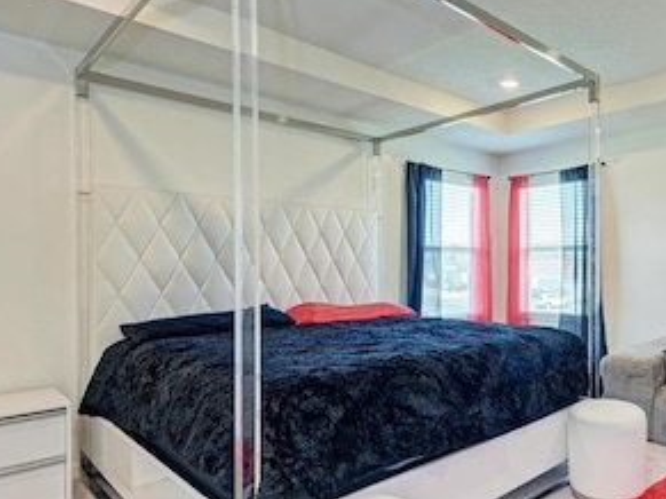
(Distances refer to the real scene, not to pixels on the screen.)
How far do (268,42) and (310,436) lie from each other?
2.61m

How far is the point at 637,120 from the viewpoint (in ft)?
13.0

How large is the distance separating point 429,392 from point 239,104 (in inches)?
51.1

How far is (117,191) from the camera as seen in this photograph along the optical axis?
3.76 metres

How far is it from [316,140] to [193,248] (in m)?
1.34

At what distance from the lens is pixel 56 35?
342 centimetres

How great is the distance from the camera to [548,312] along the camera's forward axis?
17.0ft

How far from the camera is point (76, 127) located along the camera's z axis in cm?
366

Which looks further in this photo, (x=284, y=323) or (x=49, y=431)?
(x=284, y=323)

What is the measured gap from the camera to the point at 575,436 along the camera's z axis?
2502mm

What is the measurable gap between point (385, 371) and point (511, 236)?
382cm

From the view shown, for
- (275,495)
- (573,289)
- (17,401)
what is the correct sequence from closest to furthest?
(275,495) → (17,401) → (573,289)

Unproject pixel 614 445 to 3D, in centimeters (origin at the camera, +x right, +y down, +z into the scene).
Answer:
(138, 97, 235)

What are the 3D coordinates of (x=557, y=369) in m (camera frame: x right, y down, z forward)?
(1.23, 0.66, 2.70)

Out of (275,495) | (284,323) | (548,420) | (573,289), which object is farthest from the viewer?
(573,289)

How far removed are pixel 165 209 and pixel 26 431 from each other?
1.47 meters

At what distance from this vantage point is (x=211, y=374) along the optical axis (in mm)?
2317

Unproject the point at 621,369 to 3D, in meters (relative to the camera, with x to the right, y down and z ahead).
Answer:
(1.95, 0.82, 3.23)

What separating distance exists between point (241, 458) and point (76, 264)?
2286 millimetres

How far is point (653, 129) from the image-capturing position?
4127 mm

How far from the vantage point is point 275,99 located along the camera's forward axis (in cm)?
432

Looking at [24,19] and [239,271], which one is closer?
[239,271]

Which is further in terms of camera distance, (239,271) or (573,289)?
(573,289)
